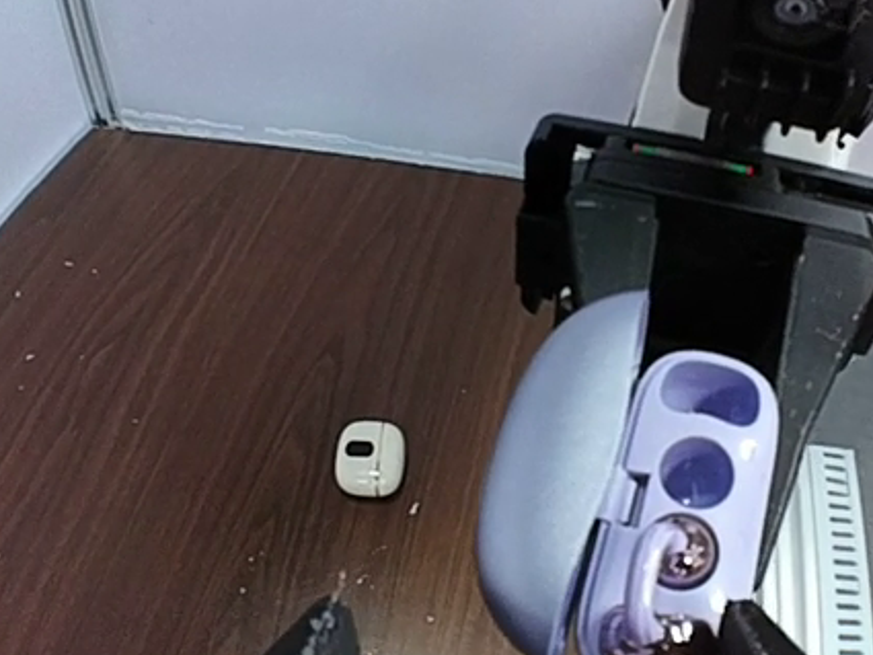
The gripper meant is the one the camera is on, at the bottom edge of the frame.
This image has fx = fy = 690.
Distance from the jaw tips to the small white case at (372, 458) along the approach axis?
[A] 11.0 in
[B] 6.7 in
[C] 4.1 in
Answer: A
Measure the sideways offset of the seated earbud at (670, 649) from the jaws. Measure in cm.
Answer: Right: 2.0 cm
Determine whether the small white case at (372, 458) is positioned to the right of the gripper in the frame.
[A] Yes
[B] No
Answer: B
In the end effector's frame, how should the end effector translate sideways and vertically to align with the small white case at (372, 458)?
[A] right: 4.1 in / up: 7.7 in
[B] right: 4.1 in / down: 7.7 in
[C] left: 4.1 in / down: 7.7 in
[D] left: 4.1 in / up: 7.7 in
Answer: C
